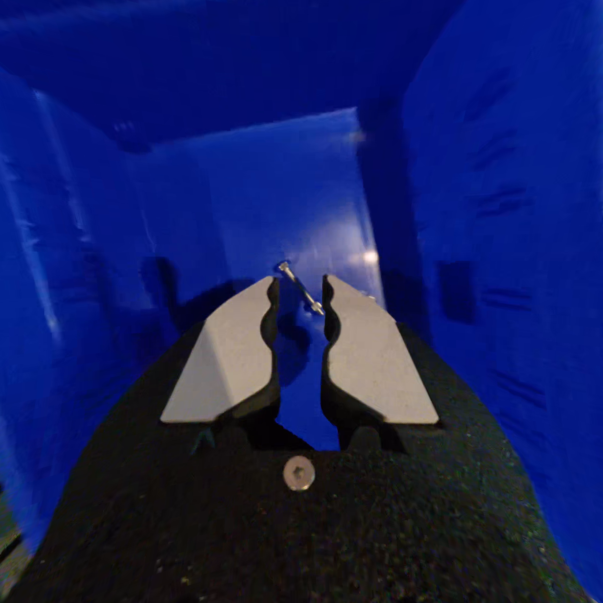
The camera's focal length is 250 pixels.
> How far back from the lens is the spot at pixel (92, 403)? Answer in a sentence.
Seen from the camera, the spot at pixel (92, 403) lies at a depth of 109 mm.
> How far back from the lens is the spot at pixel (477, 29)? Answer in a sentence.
Seen from the camera, the spot at pixel (477, 29) lies at a depth of 108 mm.
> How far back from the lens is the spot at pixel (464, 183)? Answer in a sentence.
Seen from the camera, the spot at pixel (464, 183) lies at a depth of 133 mm.
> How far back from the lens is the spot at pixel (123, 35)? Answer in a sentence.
Seen from the camera, the spot at pixel (123, 35) lies at a depth of 97 mm.
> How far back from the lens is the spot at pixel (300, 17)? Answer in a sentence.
Seen from the camera, the spot at pixel (300, 17) lies at a depth of 103 mm.
